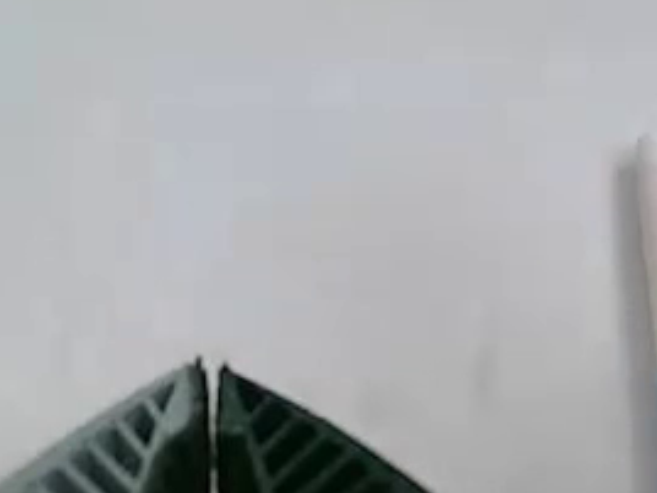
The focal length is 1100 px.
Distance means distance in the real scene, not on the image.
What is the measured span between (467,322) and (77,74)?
0.155 m

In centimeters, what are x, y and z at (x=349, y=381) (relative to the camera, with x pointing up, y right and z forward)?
(-3.0, 0.5, 24.8)

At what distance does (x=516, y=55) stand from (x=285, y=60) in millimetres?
67

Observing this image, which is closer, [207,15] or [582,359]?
[582,359]

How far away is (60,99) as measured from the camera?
13.01 inches

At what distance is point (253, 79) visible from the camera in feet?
1.060

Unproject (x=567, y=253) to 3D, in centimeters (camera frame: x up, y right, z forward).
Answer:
(-0.2, 5.5, 26.1)

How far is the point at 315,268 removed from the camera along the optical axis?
0.883 ft

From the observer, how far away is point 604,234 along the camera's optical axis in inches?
10.38

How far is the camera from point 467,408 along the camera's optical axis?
0.781ft

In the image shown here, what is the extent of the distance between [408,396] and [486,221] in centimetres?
5.2

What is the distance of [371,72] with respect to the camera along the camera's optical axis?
316mm

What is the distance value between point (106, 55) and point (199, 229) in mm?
89

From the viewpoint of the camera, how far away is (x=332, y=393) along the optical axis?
0.809 ft

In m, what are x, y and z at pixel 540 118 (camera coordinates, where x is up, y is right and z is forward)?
(0.034, 0.056, 0.292)

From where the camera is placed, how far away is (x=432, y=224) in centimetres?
27.3

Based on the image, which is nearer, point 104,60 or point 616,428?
point 616,428

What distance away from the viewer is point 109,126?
1.044 ft

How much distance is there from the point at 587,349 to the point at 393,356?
0.136ft

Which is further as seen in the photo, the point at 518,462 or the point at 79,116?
the point at 79,116

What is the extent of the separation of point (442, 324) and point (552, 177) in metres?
0.052
